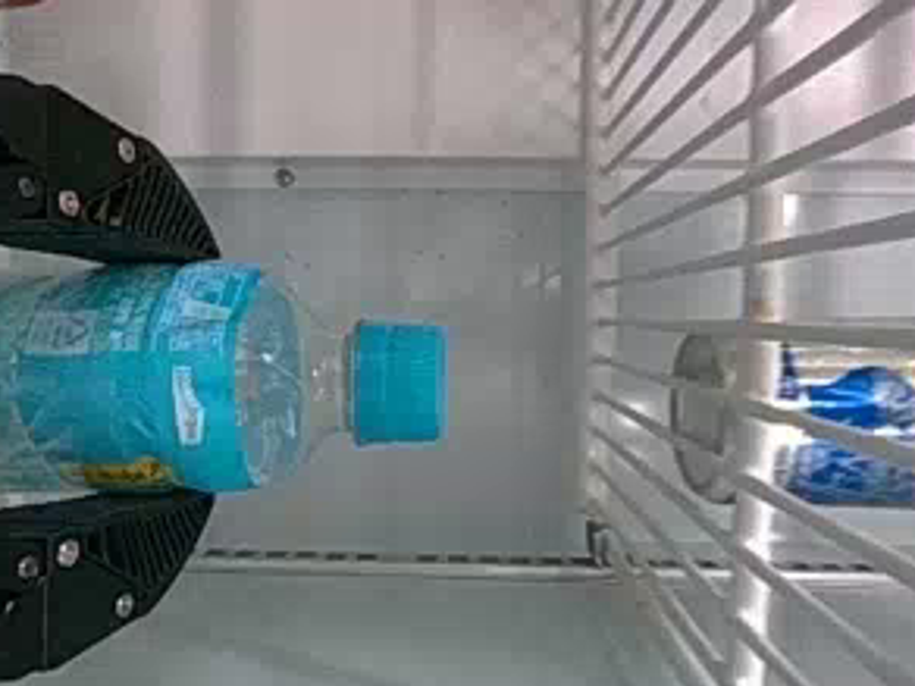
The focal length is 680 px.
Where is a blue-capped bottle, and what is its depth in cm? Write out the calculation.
Position in the image: (117, 377)
Edges: (155, 268), (157, 487)
Apparent size = √((157 - 155)² + (487 - 268)²) = 219 px
Actual size ≈ 5.4 cm
Distance = focal length × actual size / apparent size = 680 × 5.4 / 219 = 16.8 cm
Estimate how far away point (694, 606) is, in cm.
28.8
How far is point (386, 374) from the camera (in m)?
0.172
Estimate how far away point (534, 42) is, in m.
0.316
